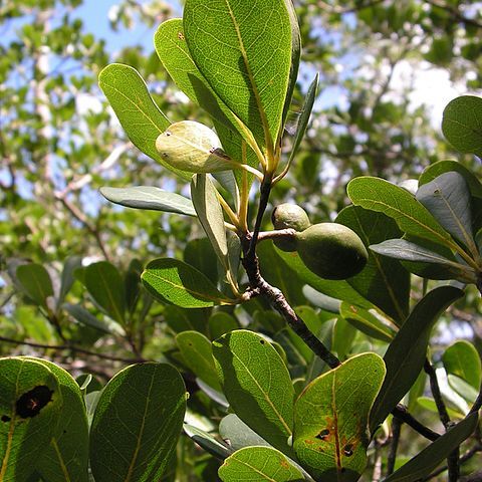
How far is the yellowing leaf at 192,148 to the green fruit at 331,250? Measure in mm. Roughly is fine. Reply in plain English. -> Straight line: 59 millimetres.
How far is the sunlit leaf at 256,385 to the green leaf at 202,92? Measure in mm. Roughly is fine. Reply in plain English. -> Straight line: 103 millimetres.
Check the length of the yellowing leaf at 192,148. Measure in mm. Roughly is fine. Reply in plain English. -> 27 millimetres or so.
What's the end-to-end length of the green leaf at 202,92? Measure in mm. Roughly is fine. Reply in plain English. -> My estimate is 61 millimetres.
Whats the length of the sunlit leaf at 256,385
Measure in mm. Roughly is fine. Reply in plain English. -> Roughly 46 millimetres at its longest.
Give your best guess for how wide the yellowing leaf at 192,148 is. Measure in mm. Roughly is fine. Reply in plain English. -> 16 millimetres wide.
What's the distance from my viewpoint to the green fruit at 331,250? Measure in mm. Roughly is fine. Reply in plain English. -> Looks like 320 millimetres.
